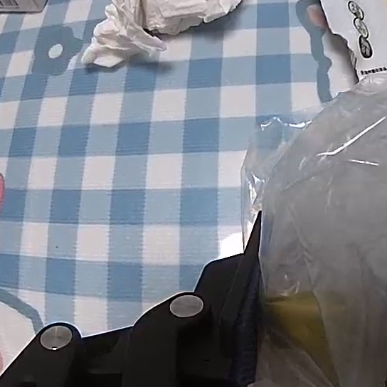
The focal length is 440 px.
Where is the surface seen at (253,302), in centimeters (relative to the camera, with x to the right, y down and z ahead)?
(1.1, 2.3, 8.9)

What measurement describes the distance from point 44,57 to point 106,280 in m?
0.117

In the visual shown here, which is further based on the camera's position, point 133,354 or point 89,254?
point 89,254

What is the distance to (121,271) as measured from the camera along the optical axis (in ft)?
0.560

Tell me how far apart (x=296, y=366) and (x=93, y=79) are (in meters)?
0.156

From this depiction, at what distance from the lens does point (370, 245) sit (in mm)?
82

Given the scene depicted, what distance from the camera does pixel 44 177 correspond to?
0.191m

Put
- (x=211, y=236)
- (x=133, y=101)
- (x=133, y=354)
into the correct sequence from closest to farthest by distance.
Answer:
(x=133, y=354), (x=211, y=236), (x=133, y=101)

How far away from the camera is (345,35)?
16.0cm

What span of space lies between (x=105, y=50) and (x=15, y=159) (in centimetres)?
6.7

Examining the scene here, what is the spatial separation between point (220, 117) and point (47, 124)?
8.4 cm

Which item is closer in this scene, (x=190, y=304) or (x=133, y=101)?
(x=190, y=304)

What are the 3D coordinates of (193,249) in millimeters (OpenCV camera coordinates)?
(0, 21, 166)

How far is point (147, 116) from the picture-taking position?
187mm

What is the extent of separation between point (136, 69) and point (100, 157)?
0.143 feet

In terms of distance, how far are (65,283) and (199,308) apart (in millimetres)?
109

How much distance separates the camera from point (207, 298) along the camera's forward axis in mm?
89

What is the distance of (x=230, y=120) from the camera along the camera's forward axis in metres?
0.177

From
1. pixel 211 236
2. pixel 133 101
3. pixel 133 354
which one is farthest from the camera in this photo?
pixel 133 101

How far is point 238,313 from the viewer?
0.083 meters

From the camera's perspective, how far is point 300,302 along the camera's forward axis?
0.091 m

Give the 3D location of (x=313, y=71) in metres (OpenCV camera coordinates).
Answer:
(0.050, -0.051, 0.174)

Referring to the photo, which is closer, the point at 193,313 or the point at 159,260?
the point at 193,313
